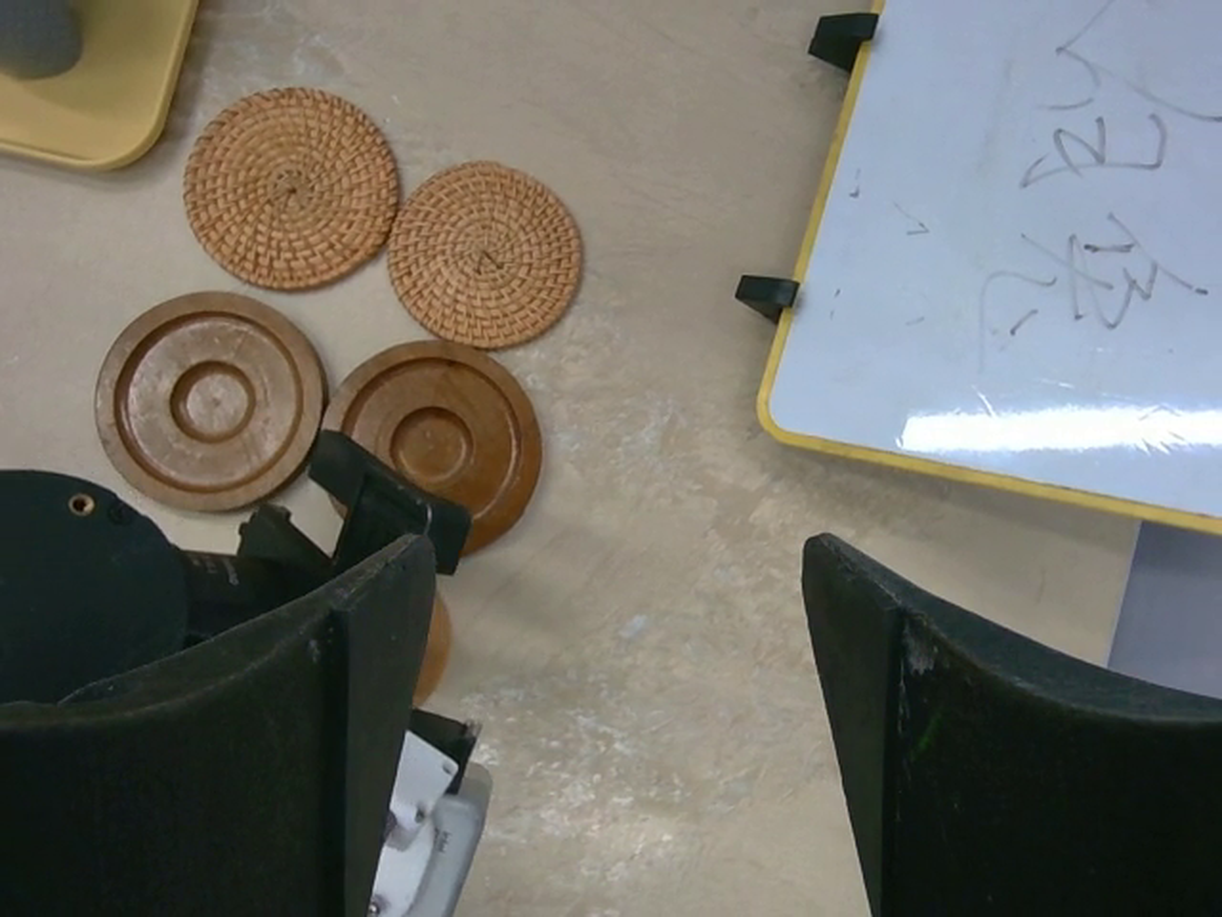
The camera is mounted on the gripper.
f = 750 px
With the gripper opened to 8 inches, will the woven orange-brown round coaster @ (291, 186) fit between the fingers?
yep
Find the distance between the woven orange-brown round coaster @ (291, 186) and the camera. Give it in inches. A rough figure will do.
15 inches
